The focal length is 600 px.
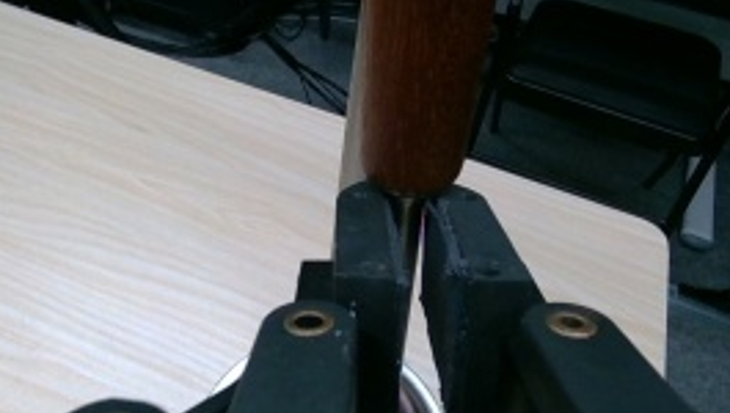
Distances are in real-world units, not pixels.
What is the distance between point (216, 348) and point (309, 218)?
5.31 inches

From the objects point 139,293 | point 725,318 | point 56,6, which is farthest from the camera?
point 56,6

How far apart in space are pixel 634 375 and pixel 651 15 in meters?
1.408

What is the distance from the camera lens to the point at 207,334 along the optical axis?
1.285 ft

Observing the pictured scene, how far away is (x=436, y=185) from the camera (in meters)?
0.100

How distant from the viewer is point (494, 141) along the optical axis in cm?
159.3

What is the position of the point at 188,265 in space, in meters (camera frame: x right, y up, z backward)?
(-0.127, -0.043, -0.431)

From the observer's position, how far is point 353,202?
0.323 feet

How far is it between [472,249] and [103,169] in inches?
18.64

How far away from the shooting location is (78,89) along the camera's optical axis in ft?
1.880

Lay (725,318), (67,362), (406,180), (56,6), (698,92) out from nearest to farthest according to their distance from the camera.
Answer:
(406,180) → (67,362) → (698,92) → (725,318) → (56,6)

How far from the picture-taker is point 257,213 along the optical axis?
1.564ft

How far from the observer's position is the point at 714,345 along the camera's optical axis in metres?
1.170

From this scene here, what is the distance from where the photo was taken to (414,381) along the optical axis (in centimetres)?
37.2

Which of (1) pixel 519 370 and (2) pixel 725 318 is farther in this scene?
(2) pixel 725 318

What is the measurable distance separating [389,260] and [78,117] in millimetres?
538

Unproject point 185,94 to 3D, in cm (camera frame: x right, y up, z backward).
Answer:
(-17.7, 11.0, -58.5)

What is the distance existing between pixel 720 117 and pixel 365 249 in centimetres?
119.9

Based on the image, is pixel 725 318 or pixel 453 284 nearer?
pixel 453 284

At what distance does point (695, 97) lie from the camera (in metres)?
1.060

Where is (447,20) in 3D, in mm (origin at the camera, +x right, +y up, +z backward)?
(11, 26, -83)

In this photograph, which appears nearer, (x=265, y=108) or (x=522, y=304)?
(x=522, y=304)

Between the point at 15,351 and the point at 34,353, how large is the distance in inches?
0.47
